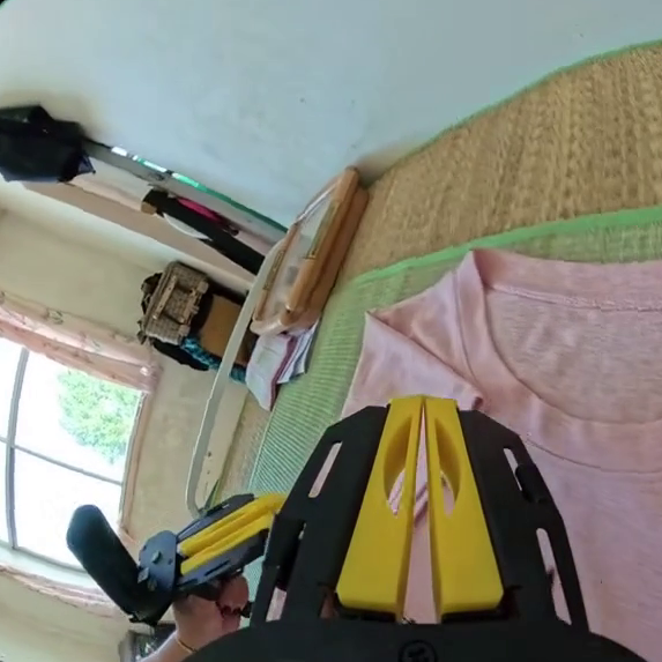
Which is farther out, point (212, 340) or point (410, 181)?

Point (212, 340).

Which is farther out, point (373, 500) or point (348, 141)?

Point (348, 141).

Which is farther out, point (324, 237) or point (302, 515)?

Point (324, 237).

